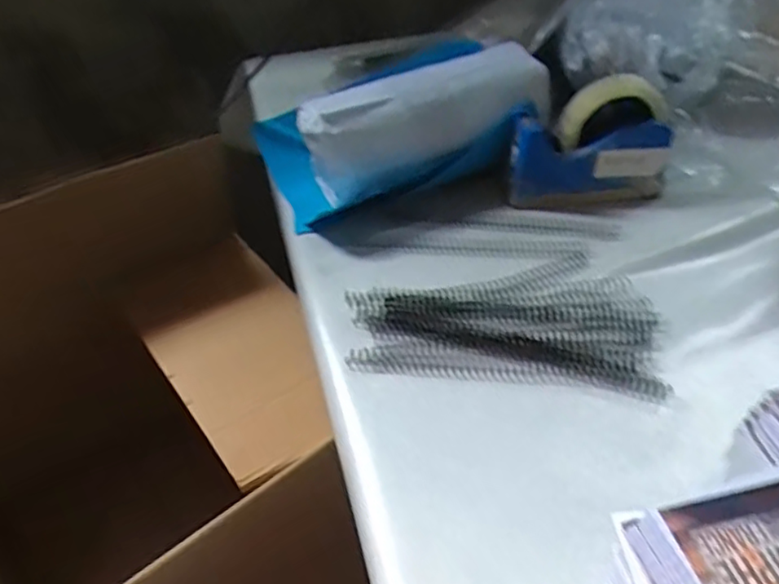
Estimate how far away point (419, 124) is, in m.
0.573
